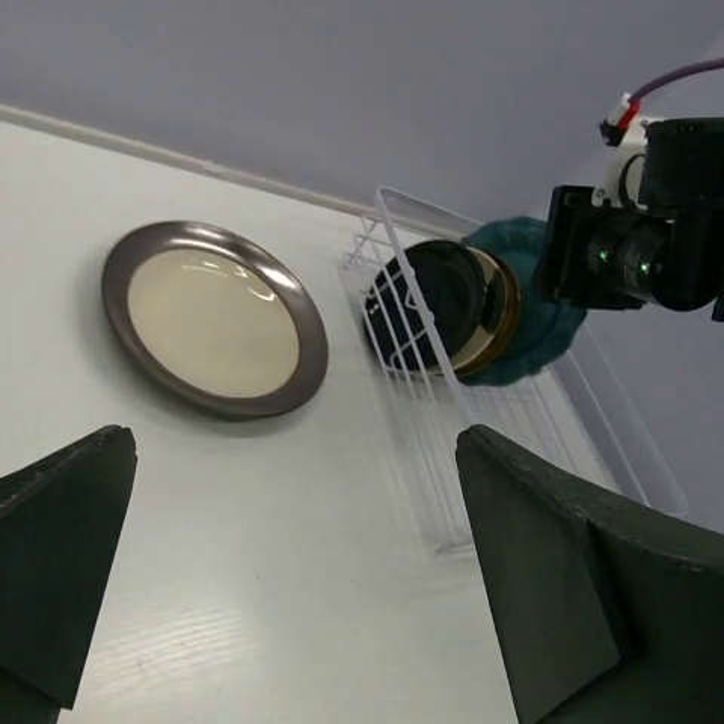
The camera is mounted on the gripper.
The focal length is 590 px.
- Is the silver plate at column 151, row 240 narrow enough to be grasped by fingers that can open only to 44 cm?
1) Yes
2) No
- 1) Yes
- Image-space vertical direction needed to move the silver plate at column 151, row 240 onto the rack at column 570, row 414: up or down?
1) down
2) up
- 1) down
- left or right: which way does the rack at column 570, row 414 go to reach the silver plate at column 151, row 240?
1) right
2) left
- 2) left
- compared to the rack at column 570, row 414, is the silver plate at column 151, row 240 closer to or farther from the camera?
1) closer
2) farther
- 1) closer
